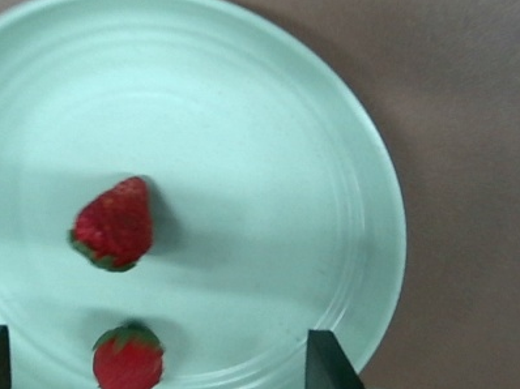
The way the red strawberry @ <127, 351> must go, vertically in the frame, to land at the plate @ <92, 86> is up.
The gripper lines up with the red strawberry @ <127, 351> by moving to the left.
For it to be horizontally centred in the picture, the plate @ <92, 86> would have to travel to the right.
